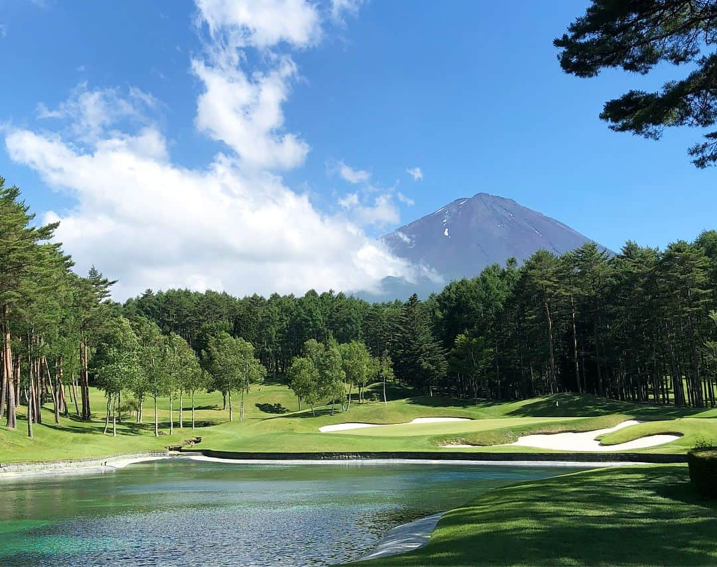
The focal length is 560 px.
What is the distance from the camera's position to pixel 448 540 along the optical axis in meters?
11.5

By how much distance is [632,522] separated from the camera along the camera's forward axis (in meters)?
12.1

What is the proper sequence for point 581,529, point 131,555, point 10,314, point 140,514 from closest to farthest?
point 581,529 → point 131,555 → point 140,514 → point 10,314

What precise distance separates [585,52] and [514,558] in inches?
558

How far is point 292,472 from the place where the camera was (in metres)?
33.9

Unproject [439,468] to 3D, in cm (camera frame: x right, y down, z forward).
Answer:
(488, 1111, 3388)

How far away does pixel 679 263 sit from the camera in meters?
63.6

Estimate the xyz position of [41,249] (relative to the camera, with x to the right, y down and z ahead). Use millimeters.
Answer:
(-27474, -2992, 48938)

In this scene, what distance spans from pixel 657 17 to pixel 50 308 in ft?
177

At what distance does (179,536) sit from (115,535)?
1.91m

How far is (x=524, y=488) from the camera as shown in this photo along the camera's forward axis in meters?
17.9

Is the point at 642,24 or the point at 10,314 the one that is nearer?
the point at 642,24

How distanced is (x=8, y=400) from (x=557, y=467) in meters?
42.4

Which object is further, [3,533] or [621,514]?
[3,533]

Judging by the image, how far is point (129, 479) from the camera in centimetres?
3098

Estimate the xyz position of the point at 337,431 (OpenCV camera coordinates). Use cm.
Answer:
(-216, 1529, 5831)

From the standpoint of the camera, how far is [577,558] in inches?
377

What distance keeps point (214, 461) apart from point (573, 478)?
99.8ft

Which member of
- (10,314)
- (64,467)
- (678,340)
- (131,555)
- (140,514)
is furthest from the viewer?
(678,340)

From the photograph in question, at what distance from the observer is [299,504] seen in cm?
2088

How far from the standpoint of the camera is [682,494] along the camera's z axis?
49.0ft

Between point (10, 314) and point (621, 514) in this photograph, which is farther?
point (10, 314)

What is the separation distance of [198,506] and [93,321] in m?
57.6
